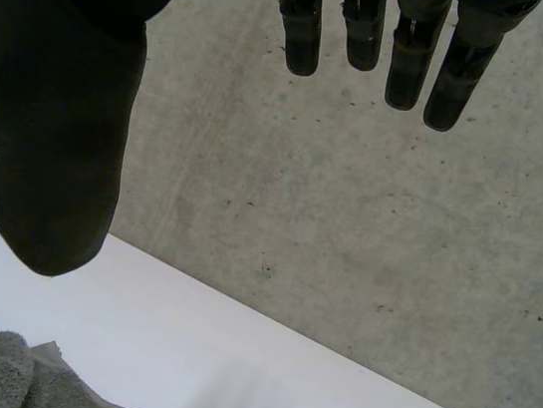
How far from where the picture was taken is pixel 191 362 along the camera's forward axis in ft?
1.630

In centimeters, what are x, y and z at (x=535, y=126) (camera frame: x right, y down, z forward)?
(40.5, -12.0, 58.5)

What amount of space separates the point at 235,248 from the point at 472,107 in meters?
0.451

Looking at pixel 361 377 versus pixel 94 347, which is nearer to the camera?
pixel 94 347

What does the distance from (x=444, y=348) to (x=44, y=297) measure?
604 mm

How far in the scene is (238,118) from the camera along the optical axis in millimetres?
672

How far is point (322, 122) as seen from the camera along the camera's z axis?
645mm

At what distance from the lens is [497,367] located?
2.059 feet

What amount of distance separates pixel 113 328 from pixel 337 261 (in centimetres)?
35.8

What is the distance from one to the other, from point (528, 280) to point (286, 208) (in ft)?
1.338

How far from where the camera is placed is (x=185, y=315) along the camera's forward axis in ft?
1.910

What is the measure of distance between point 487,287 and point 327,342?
0.281 metres

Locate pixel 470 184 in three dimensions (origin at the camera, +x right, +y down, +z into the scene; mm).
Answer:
(316, -32, 610)

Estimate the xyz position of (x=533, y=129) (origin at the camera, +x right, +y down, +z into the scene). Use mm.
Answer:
(403, -115, 585)

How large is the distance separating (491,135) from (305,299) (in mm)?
403

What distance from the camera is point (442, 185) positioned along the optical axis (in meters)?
0.618

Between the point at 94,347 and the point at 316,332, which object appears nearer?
the point at 94,347

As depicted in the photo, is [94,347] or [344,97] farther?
[344,97]

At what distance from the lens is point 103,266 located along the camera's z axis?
612mm

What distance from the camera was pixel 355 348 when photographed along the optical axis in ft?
2.200

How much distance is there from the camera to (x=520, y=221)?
60.2cm
